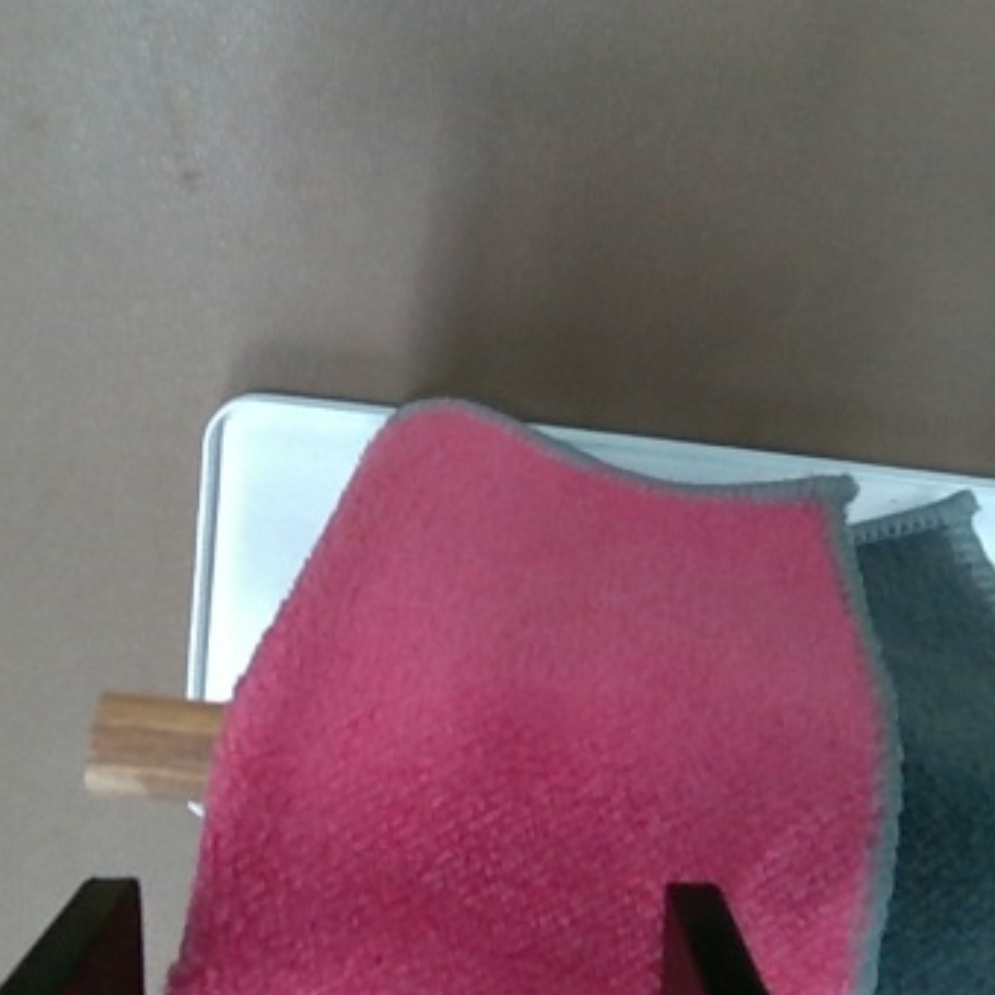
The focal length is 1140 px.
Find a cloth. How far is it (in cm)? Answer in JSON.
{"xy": [556, 685], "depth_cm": 17.3}
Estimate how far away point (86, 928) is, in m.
0.138
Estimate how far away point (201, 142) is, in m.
0.232
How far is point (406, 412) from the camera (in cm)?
23.7
